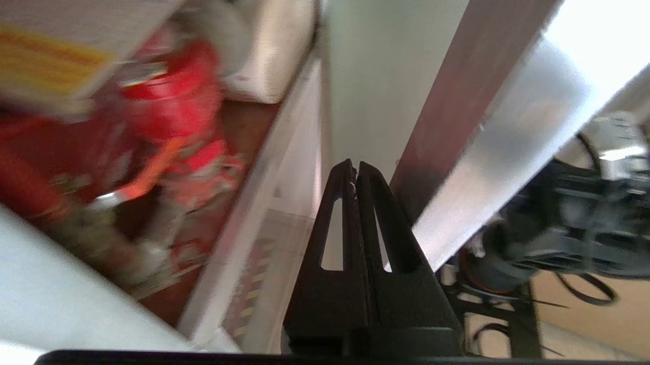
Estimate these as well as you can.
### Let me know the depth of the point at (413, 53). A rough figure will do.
70cm.

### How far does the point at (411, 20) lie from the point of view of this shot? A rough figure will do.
65cm.

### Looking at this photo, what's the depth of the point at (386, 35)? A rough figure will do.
68cm.

